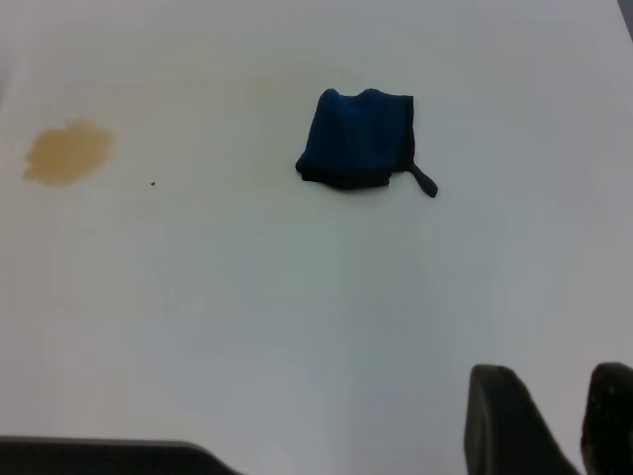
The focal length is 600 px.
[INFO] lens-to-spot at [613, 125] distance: 0.626 meters
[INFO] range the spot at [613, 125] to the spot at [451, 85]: 0.170 meters
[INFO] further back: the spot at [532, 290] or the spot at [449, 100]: the spot at [449, 100]
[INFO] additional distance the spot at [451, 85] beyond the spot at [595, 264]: 0.121 meters
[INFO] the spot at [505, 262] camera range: 0.539 meters
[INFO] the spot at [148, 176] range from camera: 0.592 meters
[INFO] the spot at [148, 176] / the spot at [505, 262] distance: 0.347 meters
